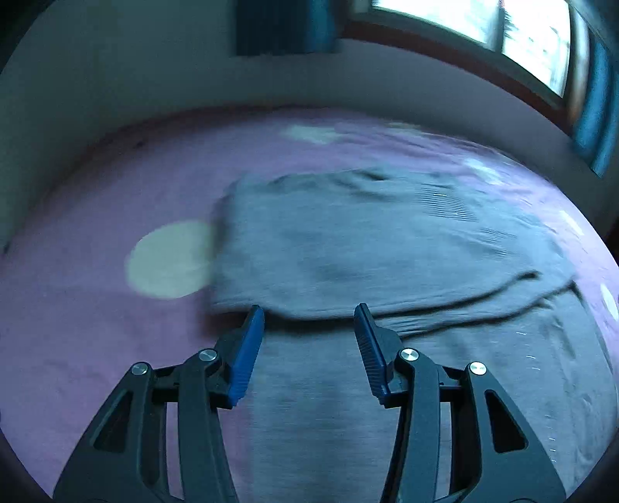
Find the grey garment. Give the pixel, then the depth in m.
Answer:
(387, 240), 0.225 m

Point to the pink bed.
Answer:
(96, 193)

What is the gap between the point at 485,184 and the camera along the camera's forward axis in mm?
375

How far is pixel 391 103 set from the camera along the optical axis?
0.563 m

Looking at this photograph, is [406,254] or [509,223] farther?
[509,223]

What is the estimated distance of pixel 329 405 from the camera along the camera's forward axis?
0.387ft

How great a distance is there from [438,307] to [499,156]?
2.250 ft

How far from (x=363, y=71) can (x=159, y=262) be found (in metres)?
0.661

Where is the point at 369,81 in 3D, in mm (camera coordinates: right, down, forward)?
(169, -466, 526)

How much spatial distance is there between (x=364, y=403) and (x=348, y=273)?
0.105 meters

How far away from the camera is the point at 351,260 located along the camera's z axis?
20.4 cm

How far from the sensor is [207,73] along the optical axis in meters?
0.494

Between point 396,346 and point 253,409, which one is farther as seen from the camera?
point 253,409

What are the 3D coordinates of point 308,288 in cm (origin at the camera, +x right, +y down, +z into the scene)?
(0.0, 3.0, 18.1)

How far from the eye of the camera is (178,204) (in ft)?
0.844

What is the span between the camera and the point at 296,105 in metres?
0.549

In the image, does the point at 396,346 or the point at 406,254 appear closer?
the point at 396,346

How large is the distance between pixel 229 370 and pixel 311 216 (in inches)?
7.52

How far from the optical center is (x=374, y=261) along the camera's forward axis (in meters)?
0.205
